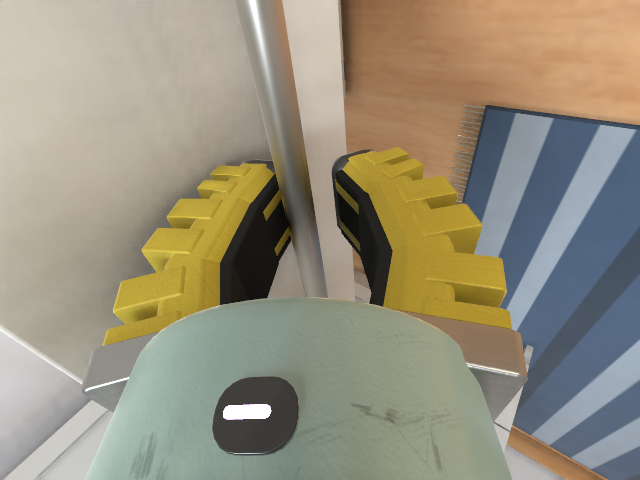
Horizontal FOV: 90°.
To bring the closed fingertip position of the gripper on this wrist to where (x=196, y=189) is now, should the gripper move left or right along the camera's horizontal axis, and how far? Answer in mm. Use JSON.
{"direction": "left", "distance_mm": 40}

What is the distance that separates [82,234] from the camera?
0.09 metres

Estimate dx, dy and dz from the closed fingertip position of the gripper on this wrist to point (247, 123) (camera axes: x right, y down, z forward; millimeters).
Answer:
(-24, -31, 0)

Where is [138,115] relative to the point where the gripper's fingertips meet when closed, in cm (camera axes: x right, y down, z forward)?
(-4.7, -2.2, -3.1)

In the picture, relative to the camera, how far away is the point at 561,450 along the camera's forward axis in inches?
46.27

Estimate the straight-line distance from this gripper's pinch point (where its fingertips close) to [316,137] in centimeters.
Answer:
5.2

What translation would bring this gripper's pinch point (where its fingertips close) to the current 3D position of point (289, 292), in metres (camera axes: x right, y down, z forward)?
(-0.015, 0.042, 0.067)

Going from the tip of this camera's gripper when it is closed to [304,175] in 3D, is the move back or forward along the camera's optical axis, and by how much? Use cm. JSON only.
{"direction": "back", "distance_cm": 2.3}

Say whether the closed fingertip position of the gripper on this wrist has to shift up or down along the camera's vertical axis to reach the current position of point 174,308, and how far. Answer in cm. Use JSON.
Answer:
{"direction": "down", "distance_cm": 2.7}

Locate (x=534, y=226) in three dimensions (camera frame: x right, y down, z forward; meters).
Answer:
(0.478, -0.030, 0.716)

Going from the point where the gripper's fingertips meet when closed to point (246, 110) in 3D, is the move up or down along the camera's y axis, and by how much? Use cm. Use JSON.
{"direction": "up", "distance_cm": 3.5}

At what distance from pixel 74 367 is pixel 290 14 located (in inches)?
5.40

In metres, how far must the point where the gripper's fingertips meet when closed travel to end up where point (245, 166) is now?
0.03

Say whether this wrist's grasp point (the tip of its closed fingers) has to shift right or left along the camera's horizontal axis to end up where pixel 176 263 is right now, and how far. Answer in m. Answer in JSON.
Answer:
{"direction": "left", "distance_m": 0.034}

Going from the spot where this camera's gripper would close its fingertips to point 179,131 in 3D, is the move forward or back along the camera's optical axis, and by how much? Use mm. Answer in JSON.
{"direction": "back", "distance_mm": 20}

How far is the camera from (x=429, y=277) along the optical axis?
68mm

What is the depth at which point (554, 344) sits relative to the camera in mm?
889

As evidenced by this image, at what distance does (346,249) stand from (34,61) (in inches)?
7.24

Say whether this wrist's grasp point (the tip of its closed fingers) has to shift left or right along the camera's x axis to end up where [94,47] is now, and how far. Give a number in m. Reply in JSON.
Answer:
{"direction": "left", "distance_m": 0.050}

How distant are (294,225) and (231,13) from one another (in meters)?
0.07
